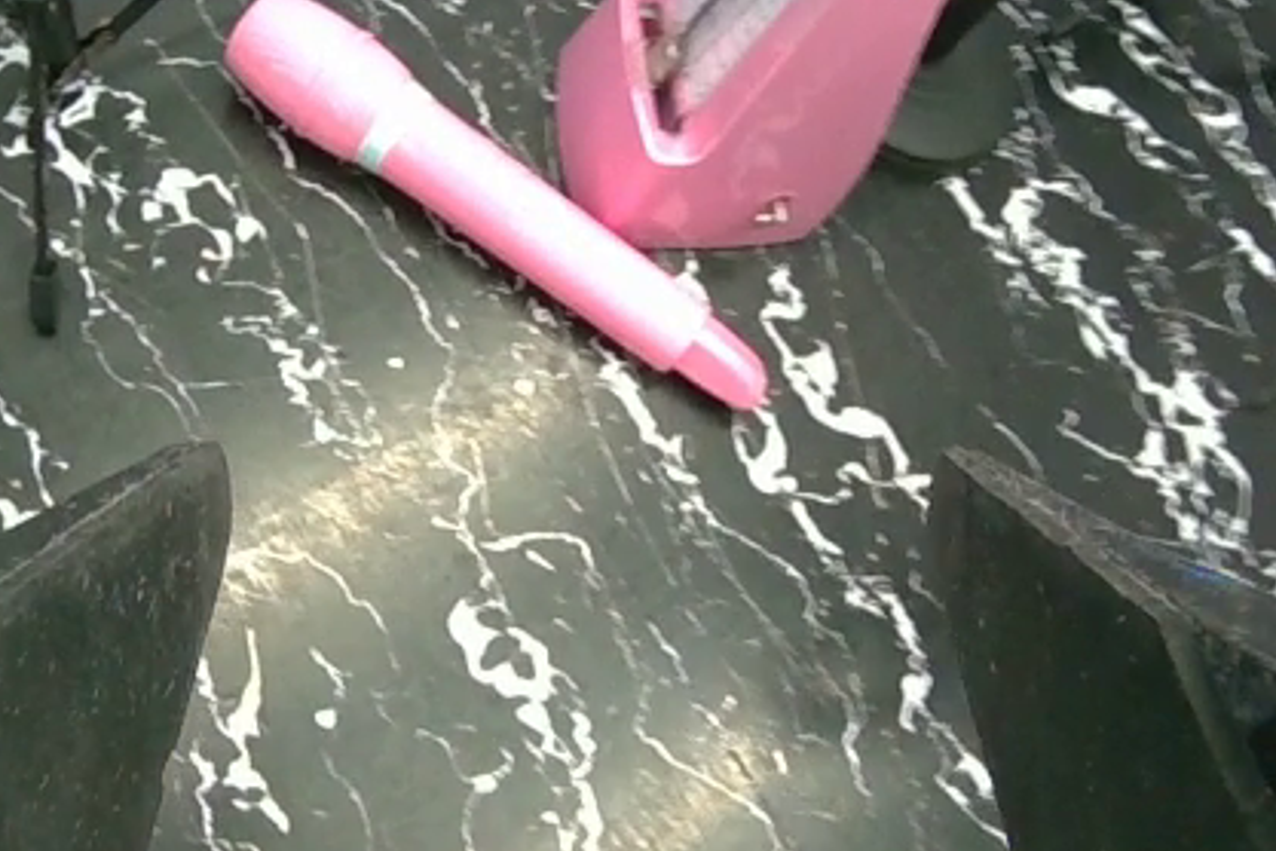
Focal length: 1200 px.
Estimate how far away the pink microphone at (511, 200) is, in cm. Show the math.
Actual size ≈ 22.8 cm
Opposite edges: (240, 21), (761, 364)
Apparent size = sqrt((761 - 240)^2 + (364 - 21)^2) = 624 px
Depth = focal length * actual size / apparent size = 1200 * 22.8 / 624 = 43.8 cm
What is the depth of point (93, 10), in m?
0.452
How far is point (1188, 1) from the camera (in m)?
0.620
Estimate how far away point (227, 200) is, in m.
0.443
